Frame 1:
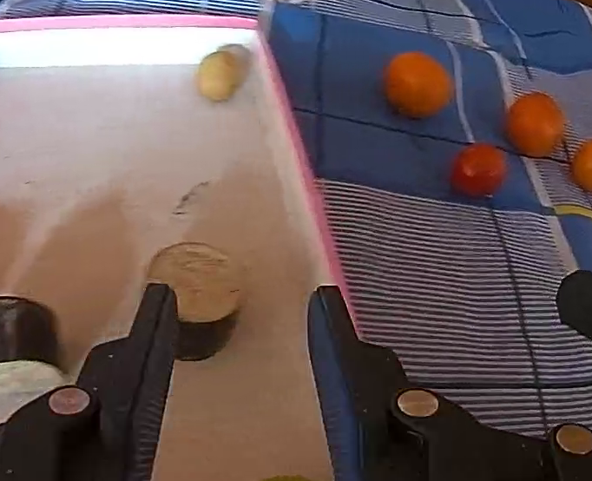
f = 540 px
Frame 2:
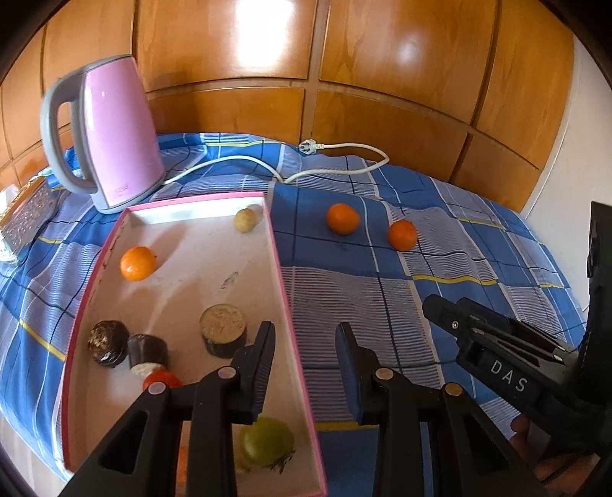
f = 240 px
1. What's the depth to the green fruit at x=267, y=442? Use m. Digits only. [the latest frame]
0.106
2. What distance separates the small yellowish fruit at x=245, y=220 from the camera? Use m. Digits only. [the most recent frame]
0.250
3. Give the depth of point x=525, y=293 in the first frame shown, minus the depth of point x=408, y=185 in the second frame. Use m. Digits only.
-0.169
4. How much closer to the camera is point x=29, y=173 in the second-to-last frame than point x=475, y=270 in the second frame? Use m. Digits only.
0.055
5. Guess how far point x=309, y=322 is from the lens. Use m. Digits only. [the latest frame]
0.199
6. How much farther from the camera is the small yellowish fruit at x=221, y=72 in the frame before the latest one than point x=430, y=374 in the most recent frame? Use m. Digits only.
0.091
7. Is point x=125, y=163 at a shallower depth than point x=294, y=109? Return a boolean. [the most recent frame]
true
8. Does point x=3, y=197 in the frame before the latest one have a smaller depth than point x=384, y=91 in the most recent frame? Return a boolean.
true
